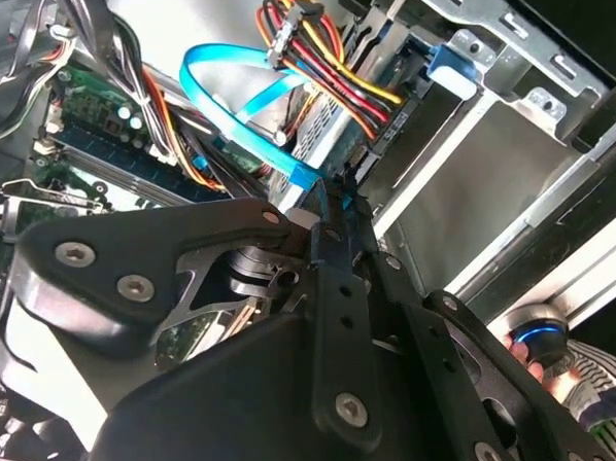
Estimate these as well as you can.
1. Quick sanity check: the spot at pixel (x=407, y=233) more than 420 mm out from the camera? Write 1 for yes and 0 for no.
0
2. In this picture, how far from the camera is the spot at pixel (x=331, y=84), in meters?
I'd say 0.143 m.
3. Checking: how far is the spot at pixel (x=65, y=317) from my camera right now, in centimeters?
About 6.6 cm.
